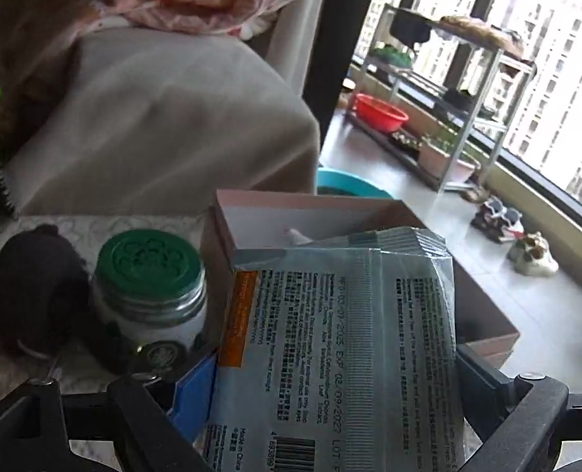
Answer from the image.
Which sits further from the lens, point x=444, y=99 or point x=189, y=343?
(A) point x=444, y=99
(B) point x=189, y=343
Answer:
A
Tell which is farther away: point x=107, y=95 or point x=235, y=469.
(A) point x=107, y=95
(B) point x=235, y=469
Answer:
A
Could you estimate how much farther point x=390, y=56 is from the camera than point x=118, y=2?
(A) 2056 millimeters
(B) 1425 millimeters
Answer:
A
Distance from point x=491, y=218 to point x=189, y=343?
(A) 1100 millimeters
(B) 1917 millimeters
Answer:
B
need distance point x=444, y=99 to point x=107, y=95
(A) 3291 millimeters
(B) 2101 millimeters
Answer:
B
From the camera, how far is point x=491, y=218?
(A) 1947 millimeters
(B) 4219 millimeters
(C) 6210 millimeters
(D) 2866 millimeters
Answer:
A
